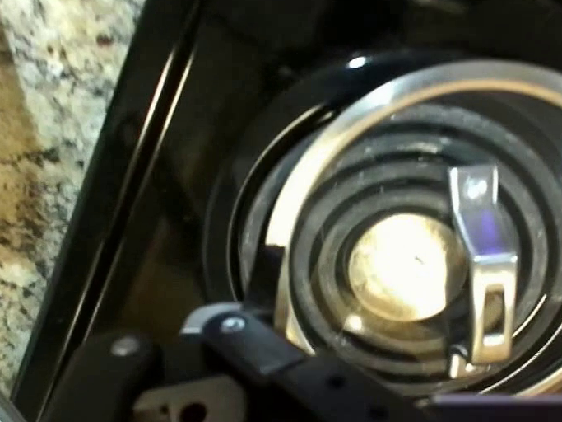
**Question:** Pick the nearer of the spot at pixel (x=251, y=332) and the spot at pixel (x=264, y=188).
A. the spot at pixel (x=264, y=188) B. the spot at pixel (x=251, y=332)
**Answer:** B.

**Question:** Pick the nearer of the spot at pixel (x=281, y=17) and the spot at pixel (x=75, y=252).
A. the spot at pixel (x=281, y=17) B. the spot at pixel (x=75, y=252)
**Answer:** A.

**Question:** How much distance lies between the spot at pixel (x=281, y=17) and the spot at pixel (x=264, y=188), point to point?
A. 5.8in B. 2.8in
**Answer:** B.

**Question:** Range to the spot at pixel (x=268, y=180)?
A. 4.8in B. 10.2in
**Answer:** B.

**Question:** camera to the spot at pixel (x=470, y=180) distance pls
A. 9.7in B. 16.5in
**Answer:** A.

**Question:** The spot at pixel (x=470, y=157): more than 13in from the lens or not?
A. No B. Yes
**Answer:** A.

